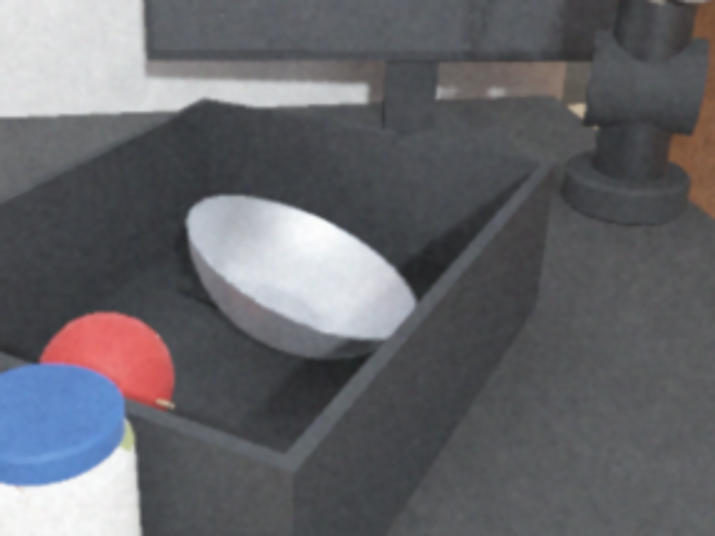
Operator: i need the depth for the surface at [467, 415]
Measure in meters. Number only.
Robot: 0.645
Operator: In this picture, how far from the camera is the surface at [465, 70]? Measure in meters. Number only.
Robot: 1.230
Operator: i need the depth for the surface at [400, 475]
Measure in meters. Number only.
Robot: 0.541
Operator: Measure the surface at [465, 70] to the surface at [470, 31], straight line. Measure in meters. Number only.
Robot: 0.186
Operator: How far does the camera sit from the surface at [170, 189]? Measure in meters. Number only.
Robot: 0.798
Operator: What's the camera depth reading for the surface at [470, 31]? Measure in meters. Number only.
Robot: 1.044
